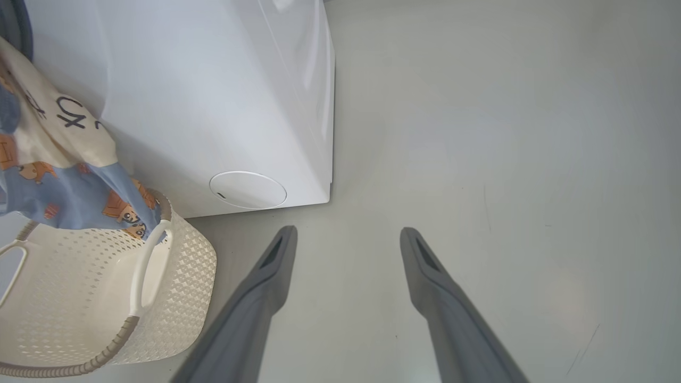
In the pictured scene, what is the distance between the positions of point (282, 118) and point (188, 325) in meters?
0.297

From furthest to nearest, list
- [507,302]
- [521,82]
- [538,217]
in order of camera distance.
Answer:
[521,82]
[538,217]
[507,302]

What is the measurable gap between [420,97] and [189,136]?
0.409 metres

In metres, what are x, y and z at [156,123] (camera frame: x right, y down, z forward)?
(-0.187, -0.071, 0.257)

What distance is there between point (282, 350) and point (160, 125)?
30.8cm

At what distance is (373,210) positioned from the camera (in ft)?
1.345

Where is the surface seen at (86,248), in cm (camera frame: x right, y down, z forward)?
(-44.1, 9.6, 43.4)

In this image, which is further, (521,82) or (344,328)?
(521,82)

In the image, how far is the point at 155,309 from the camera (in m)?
0.283

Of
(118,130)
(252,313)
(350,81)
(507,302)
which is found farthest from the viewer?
(350,81)

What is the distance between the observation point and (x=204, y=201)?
1.307 feet

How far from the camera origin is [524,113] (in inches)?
17.07

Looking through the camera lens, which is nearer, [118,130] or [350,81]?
[118,130]

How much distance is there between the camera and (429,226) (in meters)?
0.378

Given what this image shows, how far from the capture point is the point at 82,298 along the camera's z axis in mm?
427

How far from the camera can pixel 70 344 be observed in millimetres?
379

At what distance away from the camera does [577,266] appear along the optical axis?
310mm

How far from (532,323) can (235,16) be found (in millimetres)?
420

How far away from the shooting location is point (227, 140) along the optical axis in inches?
11.04

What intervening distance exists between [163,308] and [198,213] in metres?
0.176

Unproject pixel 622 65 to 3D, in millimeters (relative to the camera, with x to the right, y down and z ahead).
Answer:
(510, -232, 438)

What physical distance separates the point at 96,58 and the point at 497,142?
1.660 feet

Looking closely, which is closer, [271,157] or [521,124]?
[271,157]
